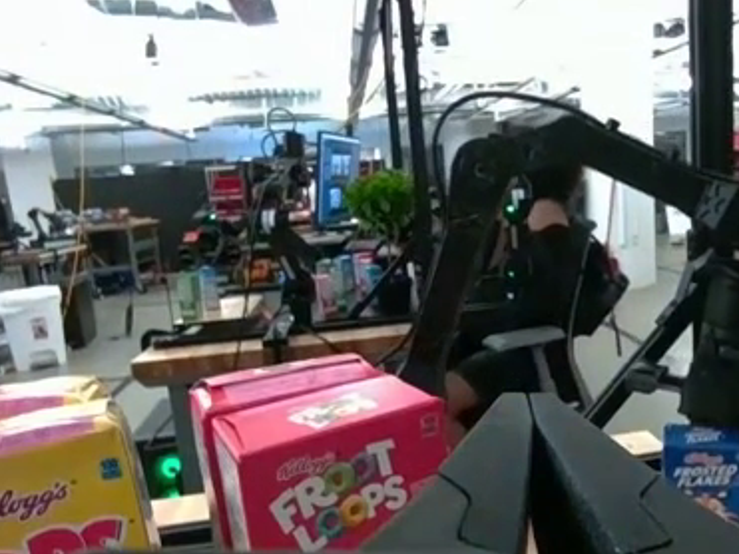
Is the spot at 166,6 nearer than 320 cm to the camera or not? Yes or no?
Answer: No
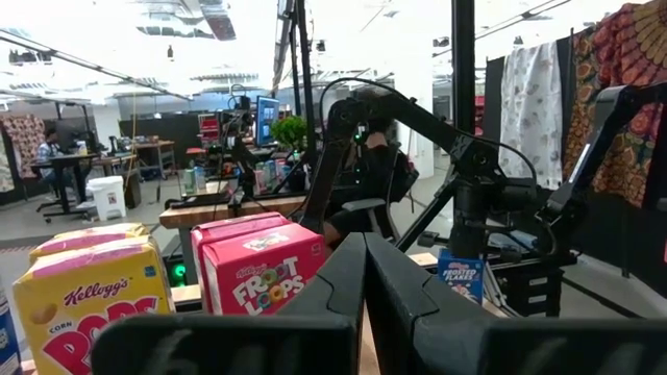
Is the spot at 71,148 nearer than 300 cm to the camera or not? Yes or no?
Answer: No
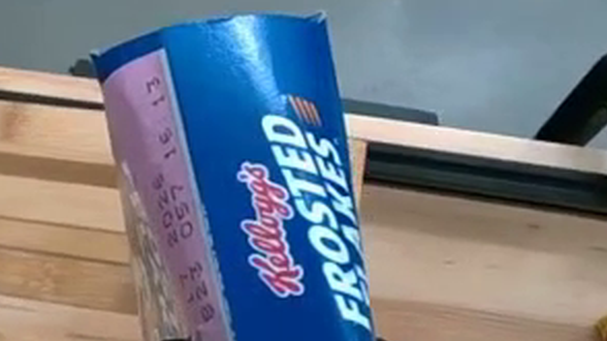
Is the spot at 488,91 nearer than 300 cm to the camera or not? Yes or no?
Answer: Yes
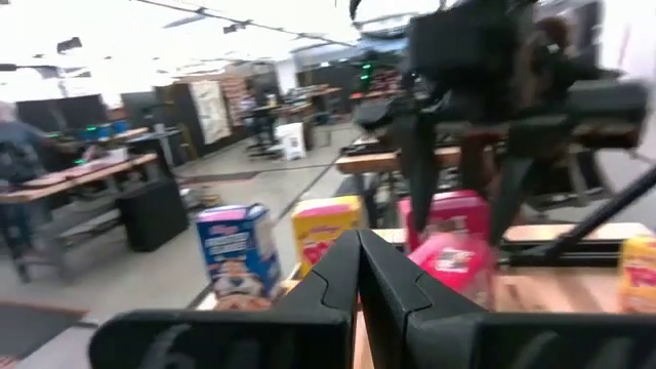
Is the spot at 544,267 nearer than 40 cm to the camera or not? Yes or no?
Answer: No
